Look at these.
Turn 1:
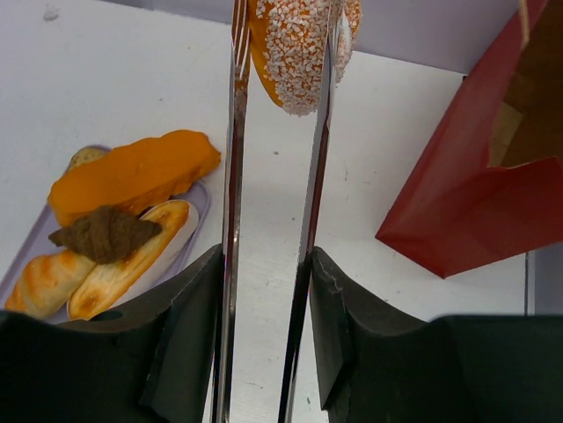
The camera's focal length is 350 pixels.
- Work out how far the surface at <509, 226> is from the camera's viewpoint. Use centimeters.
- Roughly 30 cm.
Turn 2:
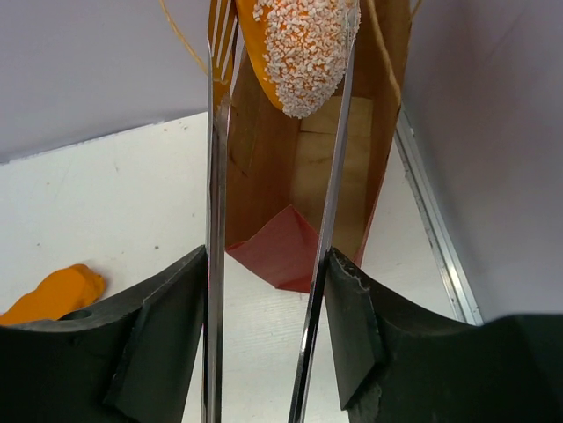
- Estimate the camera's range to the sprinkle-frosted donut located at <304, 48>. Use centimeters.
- The camera is 14 cm from the sprinkle-frosted donut located at <304, 48>.
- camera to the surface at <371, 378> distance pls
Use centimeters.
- The surface at <371, 378> sits about 8 cm away.
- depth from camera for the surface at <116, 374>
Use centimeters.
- It's about 7 cm away.
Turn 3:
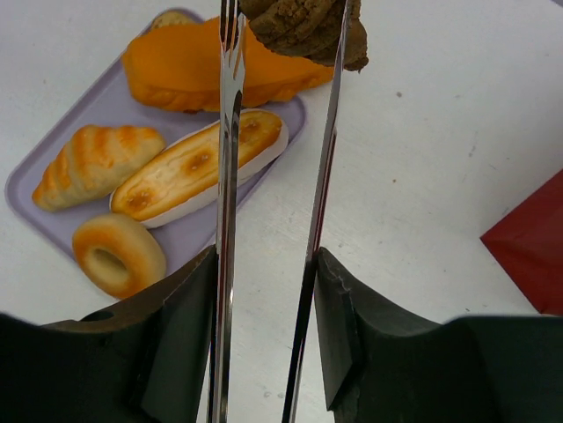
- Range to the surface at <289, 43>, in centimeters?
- Estimated at 16 cm.
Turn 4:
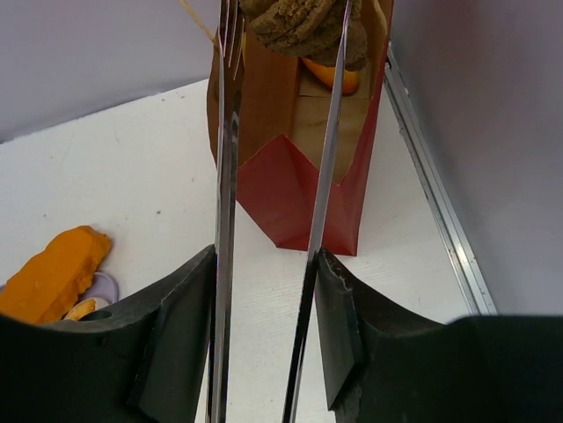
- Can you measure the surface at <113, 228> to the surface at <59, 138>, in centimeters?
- About 22 cm, straight-line.
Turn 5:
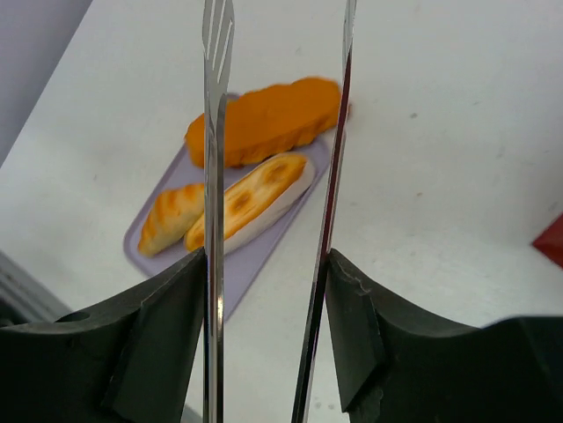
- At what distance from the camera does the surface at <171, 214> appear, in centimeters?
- Maybe 46 cm.
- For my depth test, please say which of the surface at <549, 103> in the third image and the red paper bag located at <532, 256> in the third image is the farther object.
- My answer is the surface at <549, 103> in the third image.
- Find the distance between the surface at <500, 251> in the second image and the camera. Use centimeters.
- I'd say 39 cm.
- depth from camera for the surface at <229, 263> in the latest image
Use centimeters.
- The camera is 49 cm from the surface at <229, 263> in the latest image.
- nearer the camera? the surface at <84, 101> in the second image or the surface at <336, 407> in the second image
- the surface at <336, 407> in the second image
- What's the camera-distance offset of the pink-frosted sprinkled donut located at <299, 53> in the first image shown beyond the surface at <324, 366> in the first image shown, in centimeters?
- About 5 cm.
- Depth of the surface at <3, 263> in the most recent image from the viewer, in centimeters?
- It's 64 cm away.
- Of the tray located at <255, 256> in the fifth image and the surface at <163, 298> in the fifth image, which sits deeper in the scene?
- the tray located at <255, 256> in the fifth image
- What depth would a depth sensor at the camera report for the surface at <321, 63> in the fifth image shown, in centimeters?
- Around 52 cm.
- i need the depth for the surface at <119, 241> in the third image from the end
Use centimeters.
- That's 33 cm.
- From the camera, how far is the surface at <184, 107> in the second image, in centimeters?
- Somewhere near 57 cm.
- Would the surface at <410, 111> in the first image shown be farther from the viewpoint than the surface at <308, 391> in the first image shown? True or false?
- true
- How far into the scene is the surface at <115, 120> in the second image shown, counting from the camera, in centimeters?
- Approximately 57 cm.
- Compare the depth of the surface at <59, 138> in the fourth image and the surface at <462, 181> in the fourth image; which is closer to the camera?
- The surface at <462, 181> in the fourth image is nearer.
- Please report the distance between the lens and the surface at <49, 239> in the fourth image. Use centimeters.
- Close to 56 cm.
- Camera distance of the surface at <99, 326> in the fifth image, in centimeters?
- Around 6 cm.
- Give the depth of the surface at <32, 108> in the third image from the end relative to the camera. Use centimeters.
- It's 40 cm away.
